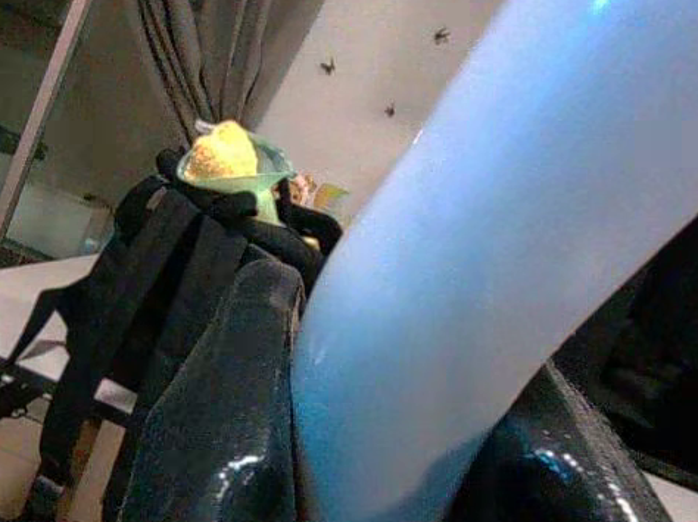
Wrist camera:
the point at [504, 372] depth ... 6.0 cm
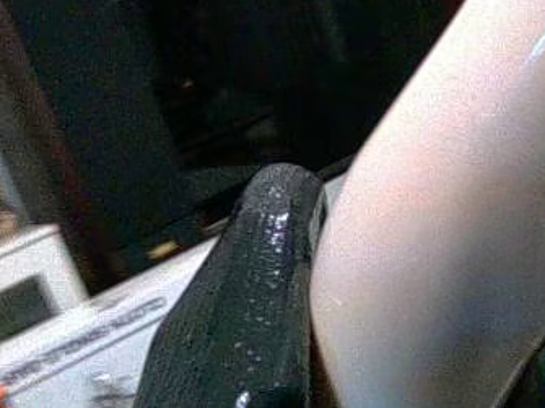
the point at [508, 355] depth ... 6.1 cm
